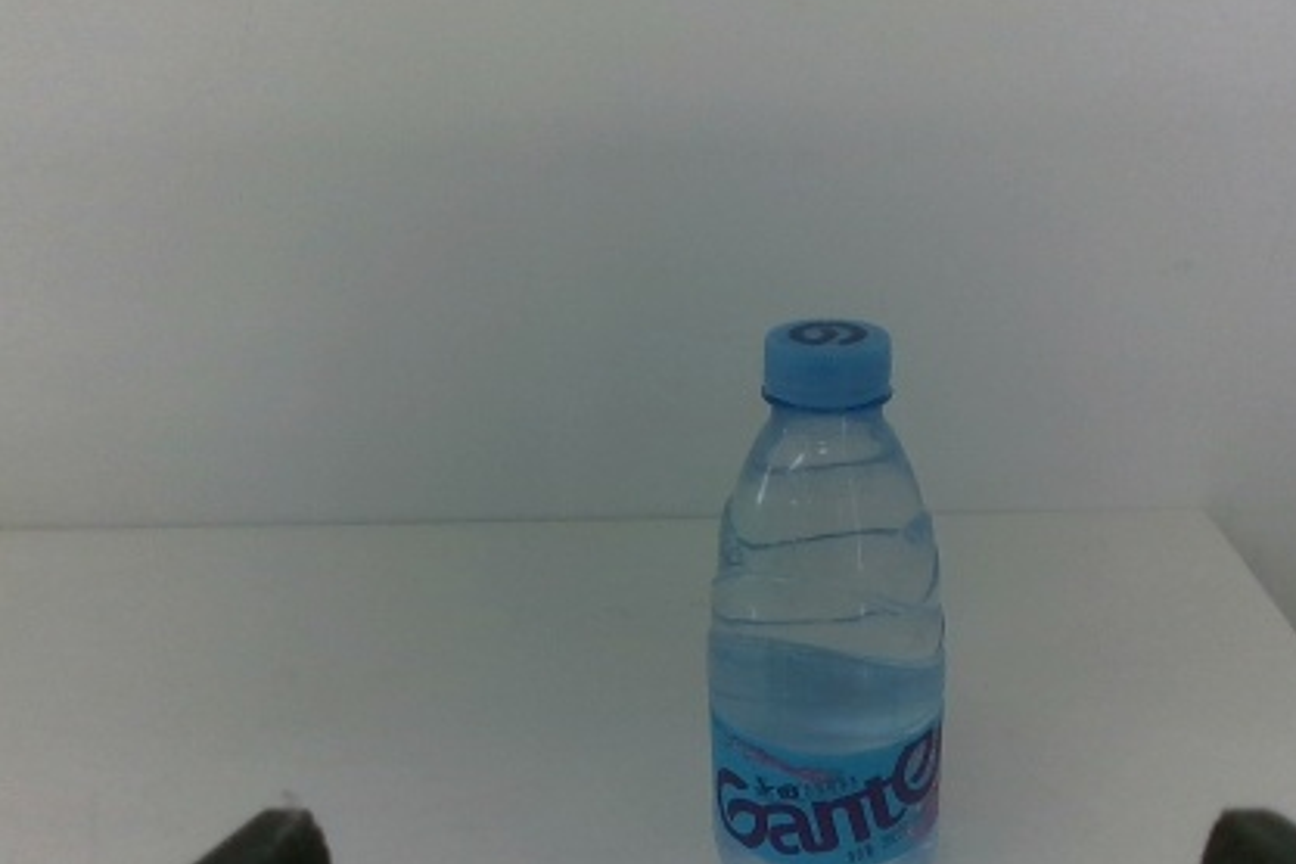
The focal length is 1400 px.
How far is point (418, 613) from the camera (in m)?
0.58
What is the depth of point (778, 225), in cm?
60.1
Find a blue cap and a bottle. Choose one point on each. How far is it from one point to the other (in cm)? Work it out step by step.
Blue cap: pixel (825, 352), depth ≈ 33.7 cm
Bottle: pixel (825, 588), depth ≈ 35.4 cm
Difference in the image plane ≈ 5.7 cm
Depth difference = 35.4 - 33.7 = 1.7 cm
Straight-line distance = √(difference in the image plane² + depth difference²) = √(5.7² + 1.7²) = 5.9 cm
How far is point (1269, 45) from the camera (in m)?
0.56
